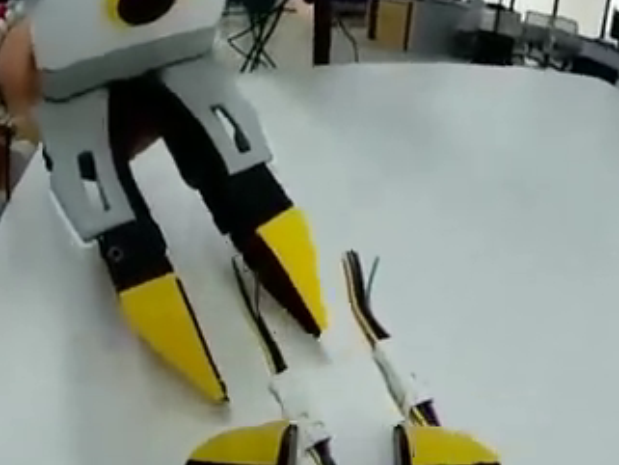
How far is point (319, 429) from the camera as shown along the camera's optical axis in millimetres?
139

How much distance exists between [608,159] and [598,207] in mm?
144

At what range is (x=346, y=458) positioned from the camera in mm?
129

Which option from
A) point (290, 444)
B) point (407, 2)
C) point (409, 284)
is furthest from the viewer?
point (407, 2)

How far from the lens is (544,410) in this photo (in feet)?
0.450

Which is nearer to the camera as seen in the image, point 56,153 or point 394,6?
point 56,153

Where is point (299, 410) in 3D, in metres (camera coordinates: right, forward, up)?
(-0.004, 0.146, -0.068)

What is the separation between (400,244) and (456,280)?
0.134 feet

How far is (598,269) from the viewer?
210 mm

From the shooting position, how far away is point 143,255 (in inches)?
5.43

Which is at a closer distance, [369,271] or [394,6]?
[369,271]

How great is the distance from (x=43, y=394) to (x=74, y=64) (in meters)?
0.137

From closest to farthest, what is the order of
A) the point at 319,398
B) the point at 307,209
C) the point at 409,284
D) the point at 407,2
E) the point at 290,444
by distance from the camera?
the point at 290,444
the point at 319,398
the point at 409,284
the point at 307,209
the point at 407,2

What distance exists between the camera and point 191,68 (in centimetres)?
16.4

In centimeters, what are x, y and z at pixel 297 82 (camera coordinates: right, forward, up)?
(-1.8, 53.7, 20.8)

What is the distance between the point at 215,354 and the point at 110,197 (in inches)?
3.09

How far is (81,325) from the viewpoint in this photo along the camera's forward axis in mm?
178

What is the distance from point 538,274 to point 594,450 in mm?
112

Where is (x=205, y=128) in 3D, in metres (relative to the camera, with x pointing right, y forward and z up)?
(-0.043, 0.161, 0.043)

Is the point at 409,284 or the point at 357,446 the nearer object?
the point at 357,446

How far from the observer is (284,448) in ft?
0.316

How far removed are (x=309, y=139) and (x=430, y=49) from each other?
17.259 ft

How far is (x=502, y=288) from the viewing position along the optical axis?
0.653ft
